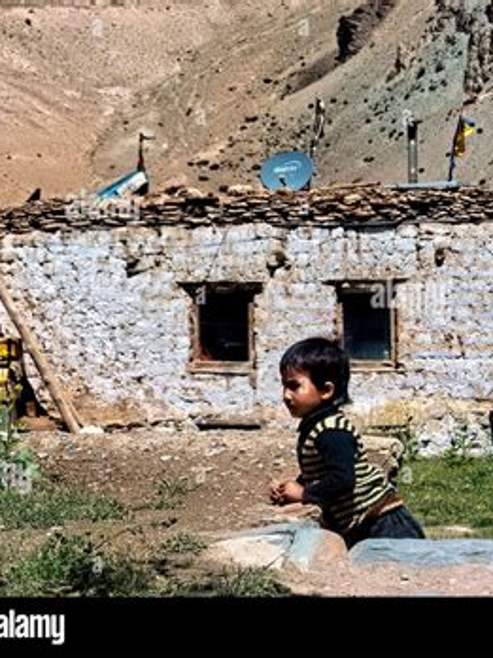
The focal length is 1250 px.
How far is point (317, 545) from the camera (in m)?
6.219
